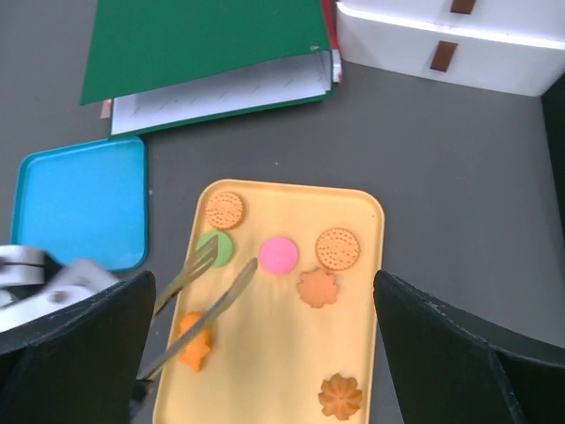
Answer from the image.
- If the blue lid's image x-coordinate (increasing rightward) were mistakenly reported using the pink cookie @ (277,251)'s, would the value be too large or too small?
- too large
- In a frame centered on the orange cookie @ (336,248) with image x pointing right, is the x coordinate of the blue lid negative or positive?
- negative
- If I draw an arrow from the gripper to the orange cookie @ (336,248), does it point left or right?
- right
